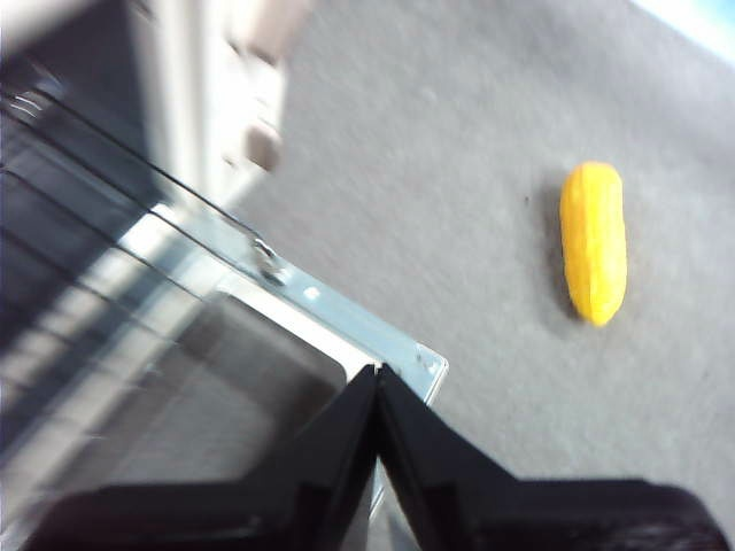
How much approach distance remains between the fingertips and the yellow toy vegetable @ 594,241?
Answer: Close to 10.2 inches.
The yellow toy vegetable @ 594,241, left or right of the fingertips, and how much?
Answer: Probably 6.2 inches right.
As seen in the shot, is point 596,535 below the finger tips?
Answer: Yes.
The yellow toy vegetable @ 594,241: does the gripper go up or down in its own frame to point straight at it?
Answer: Shift down.
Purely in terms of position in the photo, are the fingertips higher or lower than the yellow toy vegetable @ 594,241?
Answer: The fingertips are lower in the photo.
